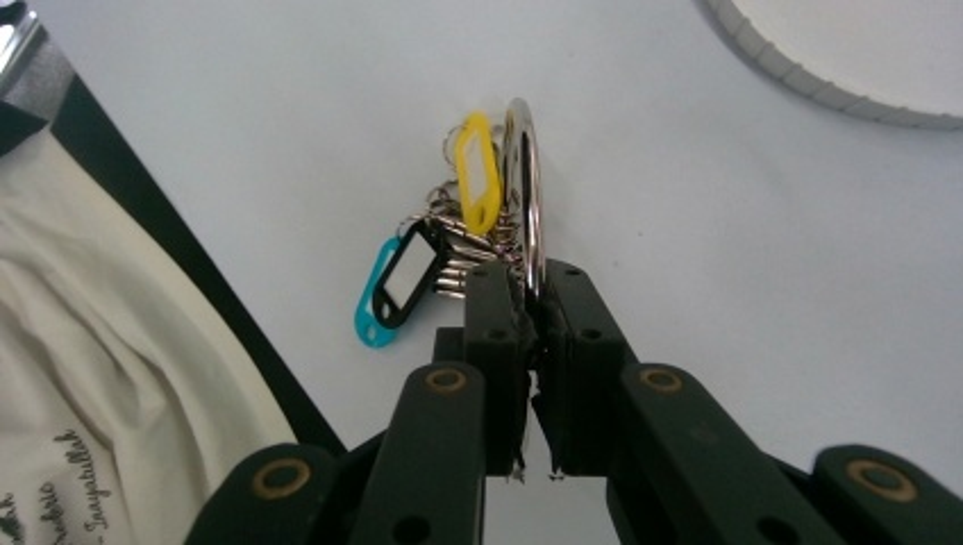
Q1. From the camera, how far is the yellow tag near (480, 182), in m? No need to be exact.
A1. 0.17m.

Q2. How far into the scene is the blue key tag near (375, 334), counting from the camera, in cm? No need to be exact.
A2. 21cm.

